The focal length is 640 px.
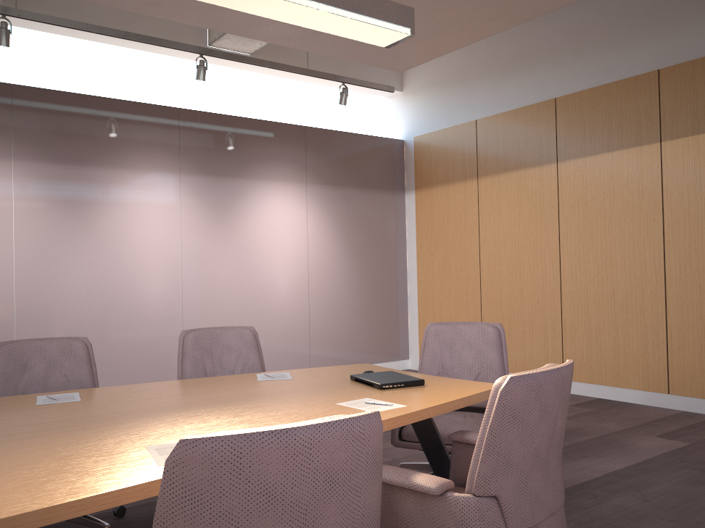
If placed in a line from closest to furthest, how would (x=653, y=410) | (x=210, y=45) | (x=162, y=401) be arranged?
1. (x=162, y=401)
2. (x=653, y=410)
3. (x=210, y=45)

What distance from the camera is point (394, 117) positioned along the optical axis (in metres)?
8.70

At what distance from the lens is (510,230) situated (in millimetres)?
7122

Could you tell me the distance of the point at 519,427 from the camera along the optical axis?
188 cm

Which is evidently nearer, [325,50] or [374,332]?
[325,50]

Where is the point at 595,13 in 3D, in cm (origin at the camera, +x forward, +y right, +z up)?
(629, 237, 245)

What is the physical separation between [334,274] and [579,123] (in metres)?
3.22

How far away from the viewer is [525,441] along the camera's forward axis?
190 cm

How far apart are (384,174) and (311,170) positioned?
1.12 meters

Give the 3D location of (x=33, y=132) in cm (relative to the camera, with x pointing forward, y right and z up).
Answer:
(584, -290, 120)

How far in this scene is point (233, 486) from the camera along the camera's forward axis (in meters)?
1.23

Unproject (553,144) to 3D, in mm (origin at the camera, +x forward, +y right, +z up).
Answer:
(6680, 2079, 1241)

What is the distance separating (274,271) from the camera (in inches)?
288

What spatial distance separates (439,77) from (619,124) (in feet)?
8.55

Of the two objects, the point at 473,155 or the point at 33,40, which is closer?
the point at 33,40

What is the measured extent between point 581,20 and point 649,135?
144 centimetres

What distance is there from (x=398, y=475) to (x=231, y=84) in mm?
6259

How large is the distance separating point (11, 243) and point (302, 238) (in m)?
3.07

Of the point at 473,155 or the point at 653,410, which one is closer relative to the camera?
the point at 653,410

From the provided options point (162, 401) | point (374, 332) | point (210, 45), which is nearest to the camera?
point (162, 401)

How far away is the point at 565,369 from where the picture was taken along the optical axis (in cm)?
201

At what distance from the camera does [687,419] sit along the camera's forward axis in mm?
5301

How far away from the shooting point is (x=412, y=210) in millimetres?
8427
